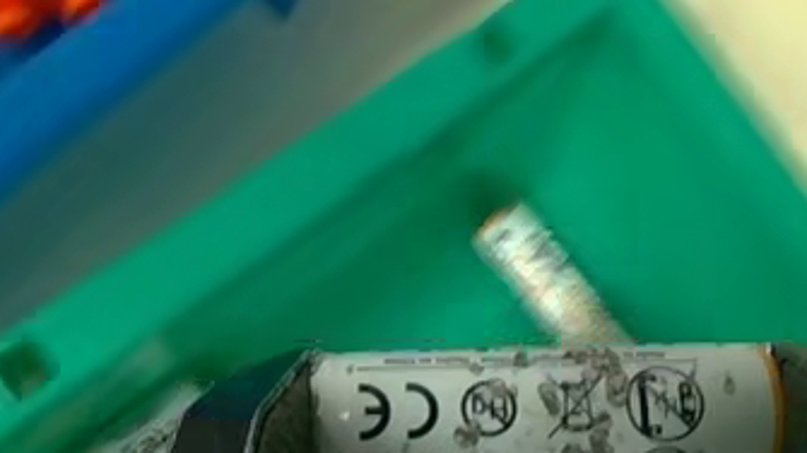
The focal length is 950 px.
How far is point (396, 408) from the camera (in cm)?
9.6
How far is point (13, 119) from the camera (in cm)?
14.8
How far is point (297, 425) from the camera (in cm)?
8.9
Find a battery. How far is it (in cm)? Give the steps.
Pixel: (538, 415)
Edges: (317, 422), (780, 409)
Apparent size = sqrt((780 - 317)**2 + (422 - 409)**2) = 463 px
Physical size ~ 4.8 cm
Depth = focal length * physical size / apparent size = 950 * 4.8 / 463 = 9.8 cm
